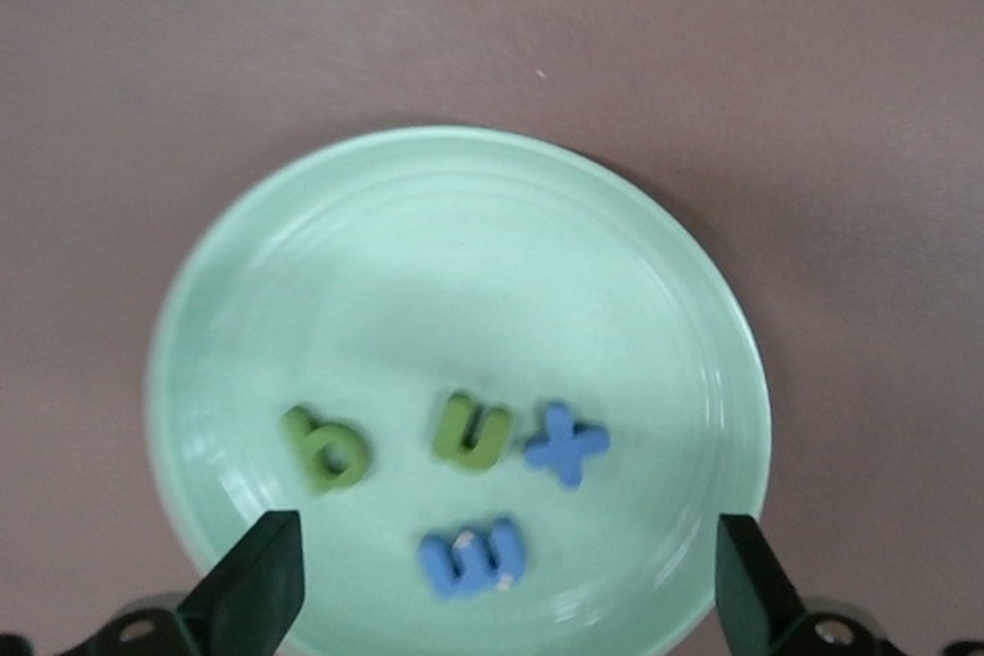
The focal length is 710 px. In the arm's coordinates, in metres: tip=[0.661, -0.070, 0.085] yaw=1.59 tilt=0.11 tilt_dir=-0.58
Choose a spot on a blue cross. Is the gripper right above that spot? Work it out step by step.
Blue cross: pixel (566, 446)
Going straight down, the gripper lands at: (538, 423)
Error right in the picture: about 0.009 m
Error up in the picture: about -0.006 m
Picture right, in the arm's axes = (cos(yaw), sin(yaw)) = (cos(1.59), sin(1.59)) = (-0.019, 1.000)
Picture up, in the arm's axes = (-sin(yaw), cos(yaw)) = (-1.000, -0.019)
Move = error right * picture right + error up * picture up = 0.009 * (-0.019, 1.000) + (-0.006) * (-1.000, -0.019) = (0.006, 0.009) m
Goal = tip + move = (0.661, -0.070) + (0.006, 0.009) = (0.667, -0.061) m
Distance to move = sqrt(0.006^2 + 0.009^2) = 0.011 m
Lined up (within 0.02 m)? 0.011 < 0.02, so yes
